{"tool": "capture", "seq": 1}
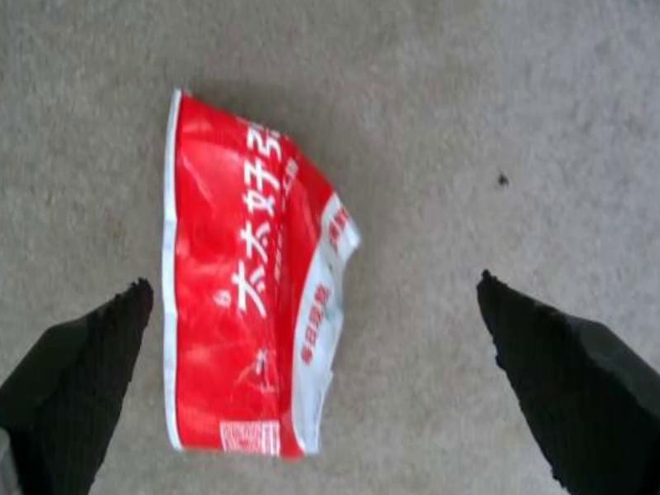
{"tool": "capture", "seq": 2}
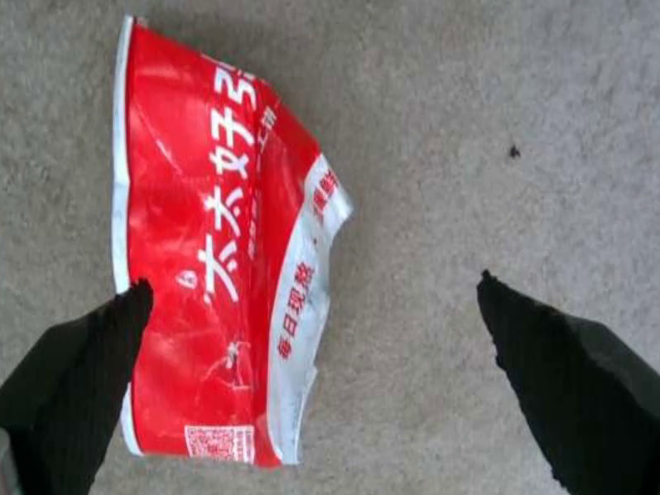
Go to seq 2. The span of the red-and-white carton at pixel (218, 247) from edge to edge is 97mm.
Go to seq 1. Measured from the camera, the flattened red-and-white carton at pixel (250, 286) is 225mm away.
